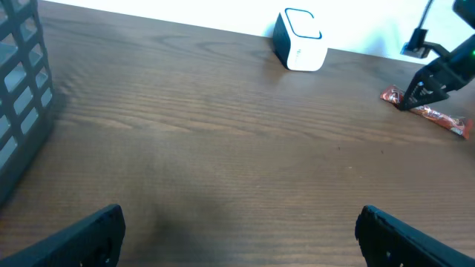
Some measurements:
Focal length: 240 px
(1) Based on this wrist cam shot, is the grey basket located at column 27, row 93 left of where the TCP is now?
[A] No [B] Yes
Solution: [B]
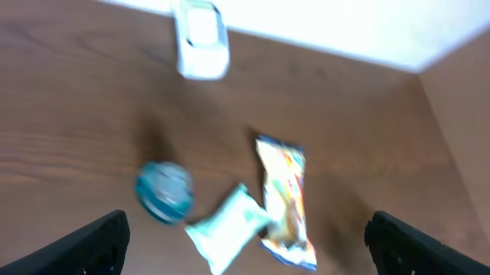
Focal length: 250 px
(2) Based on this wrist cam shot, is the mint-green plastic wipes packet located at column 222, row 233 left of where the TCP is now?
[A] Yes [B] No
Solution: [A]
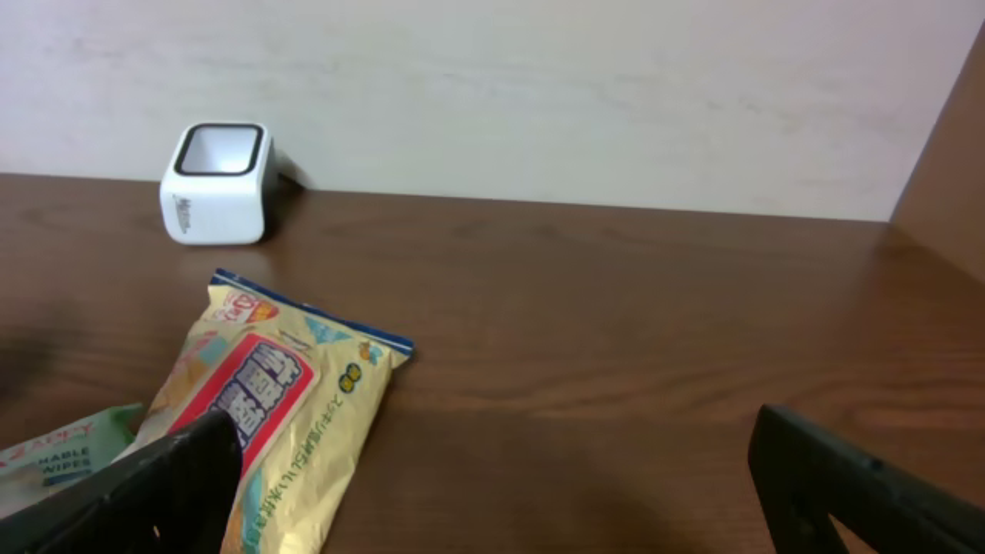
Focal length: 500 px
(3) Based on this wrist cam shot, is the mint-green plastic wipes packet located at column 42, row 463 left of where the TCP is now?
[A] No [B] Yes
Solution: [B]
